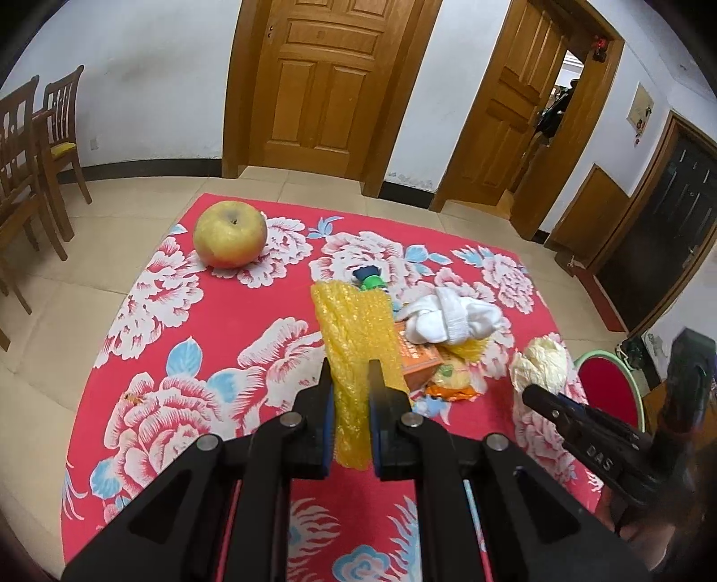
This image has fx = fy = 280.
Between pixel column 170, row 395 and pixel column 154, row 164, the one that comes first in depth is pixel column 170, row 395.
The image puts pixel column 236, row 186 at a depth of 55.2in.
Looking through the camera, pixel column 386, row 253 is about 13.6in away.
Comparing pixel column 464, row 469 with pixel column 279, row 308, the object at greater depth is pixel column 279, row 308.
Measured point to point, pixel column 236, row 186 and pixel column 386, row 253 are 55.5in apart.
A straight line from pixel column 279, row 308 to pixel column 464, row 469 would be 8.6in long.
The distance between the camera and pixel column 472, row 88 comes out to 42.8in.
